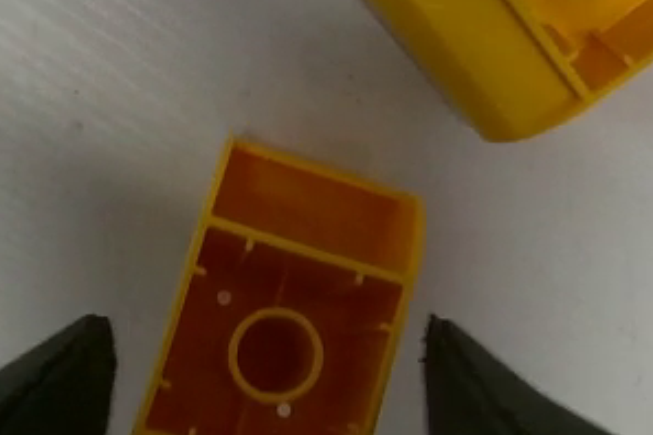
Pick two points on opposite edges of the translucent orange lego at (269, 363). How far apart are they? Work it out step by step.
True span ≈ 3.0 cm
Edges: (170, 331), (381, 399)
Apparent span = √((381 − 170)² + (399 − 331)²) = 222 px
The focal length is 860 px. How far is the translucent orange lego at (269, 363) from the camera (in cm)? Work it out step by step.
Depth = focal length × true span ÷ apparent span = 860 × 3.0 ÷ 222 = 11.6 cm
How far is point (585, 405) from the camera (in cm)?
16.8
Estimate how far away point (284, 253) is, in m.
0.117
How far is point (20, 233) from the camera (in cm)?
15.7
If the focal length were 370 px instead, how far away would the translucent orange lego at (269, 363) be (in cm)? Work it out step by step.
Depth = focal length × true span ÷ apparent span = 370 × 3.0 ÷ 222 = 5.0 cm
